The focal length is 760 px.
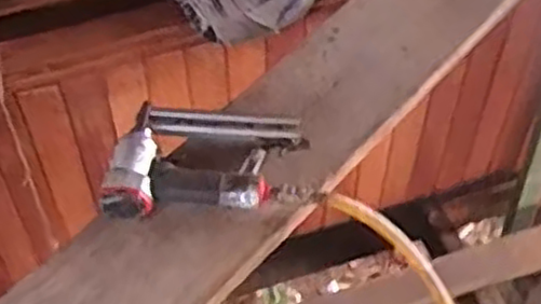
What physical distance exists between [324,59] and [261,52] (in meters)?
0.17

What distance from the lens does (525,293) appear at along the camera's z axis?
7.563ft

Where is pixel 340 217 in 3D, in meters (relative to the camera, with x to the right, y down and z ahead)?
(0.151, 0.142, 1.668)

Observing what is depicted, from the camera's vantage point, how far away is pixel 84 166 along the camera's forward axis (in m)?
1.24

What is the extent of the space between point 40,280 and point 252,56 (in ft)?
1.68

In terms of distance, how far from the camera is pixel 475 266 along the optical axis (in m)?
1.65

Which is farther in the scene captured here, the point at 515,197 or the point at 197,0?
the point at 515,197

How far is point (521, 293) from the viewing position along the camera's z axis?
2.29 metres

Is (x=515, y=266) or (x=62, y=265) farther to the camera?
(x=515, y=266)

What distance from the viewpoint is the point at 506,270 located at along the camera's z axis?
1648 mm

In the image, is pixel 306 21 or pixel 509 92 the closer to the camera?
pixel 306 21

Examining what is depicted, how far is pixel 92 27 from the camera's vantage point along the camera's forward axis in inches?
45.33

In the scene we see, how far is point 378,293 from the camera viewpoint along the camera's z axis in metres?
1.58

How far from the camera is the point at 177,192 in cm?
88.8

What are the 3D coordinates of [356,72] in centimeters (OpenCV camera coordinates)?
(11.7, -10.8, 105.1)

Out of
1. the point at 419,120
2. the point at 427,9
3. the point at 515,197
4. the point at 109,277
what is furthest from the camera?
the point at 515,197

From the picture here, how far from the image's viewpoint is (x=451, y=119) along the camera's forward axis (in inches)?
63.07

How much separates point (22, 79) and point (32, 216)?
10.70 inches

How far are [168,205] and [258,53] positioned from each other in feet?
1.25

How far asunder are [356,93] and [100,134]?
1.417 feet

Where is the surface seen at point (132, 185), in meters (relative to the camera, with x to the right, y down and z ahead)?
(-0.163, 0.040, 0.886)

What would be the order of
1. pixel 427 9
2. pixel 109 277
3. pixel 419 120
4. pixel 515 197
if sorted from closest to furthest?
pixel 109 277 < pixel 427 9 < pixel 419 120 < pixel 515 197

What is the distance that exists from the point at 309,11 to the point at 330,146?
12.45 inches
